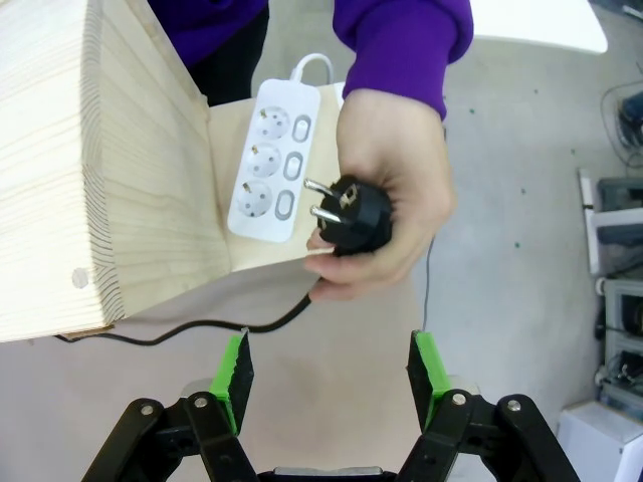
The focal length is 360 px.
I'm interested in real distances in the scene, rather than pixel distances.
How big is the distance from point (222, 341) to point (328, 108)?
32.2 centimetres

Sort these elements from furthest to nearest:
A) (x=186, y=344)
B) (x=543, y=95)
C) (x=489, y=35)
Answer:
(x=543, y=95), (x=489, y=35), (x=186, y=344)

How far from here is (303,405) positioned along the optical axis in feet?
1.519

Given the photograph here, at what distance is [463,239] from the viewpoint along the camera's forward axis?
1.419 metres

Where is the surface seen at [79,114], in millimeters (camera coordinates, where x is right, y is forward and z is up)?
(-96, 116, 54)

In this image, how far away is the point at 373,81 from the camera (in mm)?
208

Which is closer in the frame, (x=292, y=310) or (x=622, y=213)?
(x=292, y=310)

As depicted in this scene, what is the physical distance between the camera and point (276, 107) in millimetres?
374

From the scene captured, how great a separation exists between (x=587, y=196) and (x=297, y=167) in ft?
5.609

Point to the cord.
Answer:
[192,325]

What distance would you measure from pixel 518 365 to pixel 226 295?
4.876ft

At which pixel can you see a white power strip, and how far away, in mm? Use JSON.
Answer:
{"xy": [272, 161], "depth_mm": 371}

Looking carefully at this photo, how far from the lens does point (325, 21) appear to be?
1358 mm

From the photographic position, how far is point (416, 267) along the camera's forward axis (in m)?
1.409

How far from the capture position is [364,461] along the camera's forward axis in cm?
47.0

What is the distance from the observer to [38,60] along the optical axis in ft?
0.369

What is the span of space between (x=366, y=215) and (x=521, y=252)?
1506 millimetres

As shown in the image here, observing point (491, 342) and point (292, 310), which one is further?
point (491, 342)

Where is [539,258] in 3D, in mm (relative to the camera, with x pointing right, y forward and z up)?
(978, 1445, -39)
